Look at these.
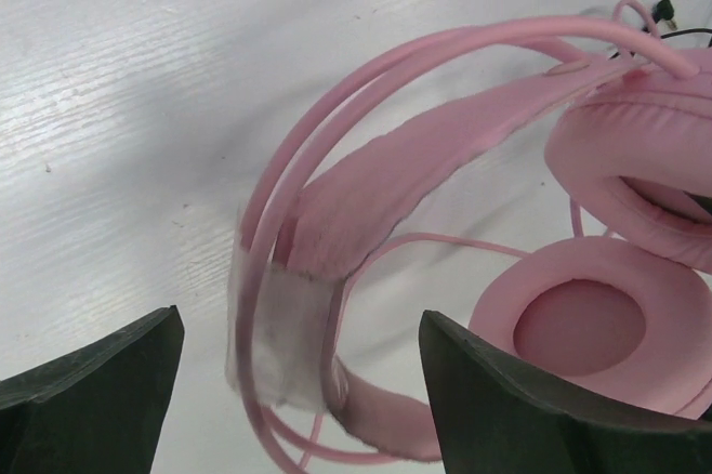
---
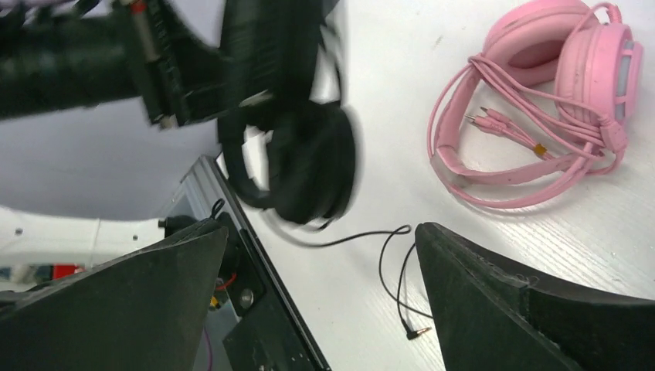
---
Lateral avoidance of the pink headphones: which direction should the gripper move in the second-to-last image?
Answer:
left
